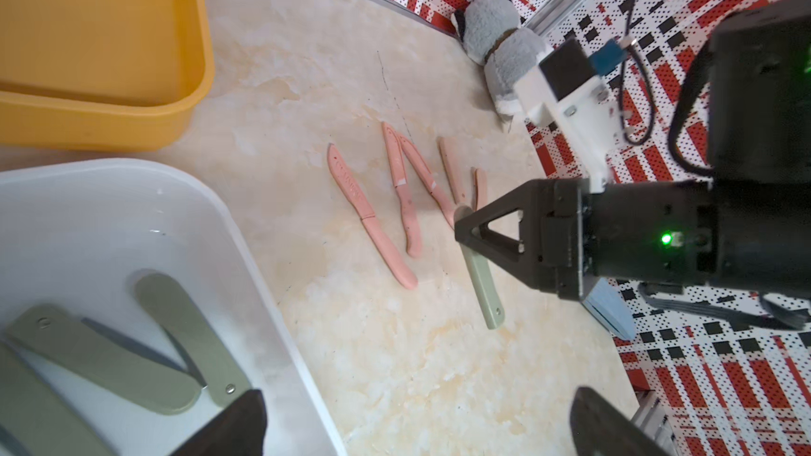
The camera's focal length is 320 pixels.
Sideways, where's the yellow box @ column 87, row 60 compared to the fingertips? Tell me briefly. From here, 25 cm left.
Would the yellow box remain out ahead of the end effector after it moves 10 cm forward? Yes
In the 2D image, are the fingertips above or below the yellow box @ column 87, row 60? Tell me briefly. The fingertips appear below the yellow box @ column 87, row 60 in the 2D image.
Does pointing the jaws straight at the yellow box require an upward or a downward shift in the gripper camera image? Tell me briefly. Up, in the camera frame.
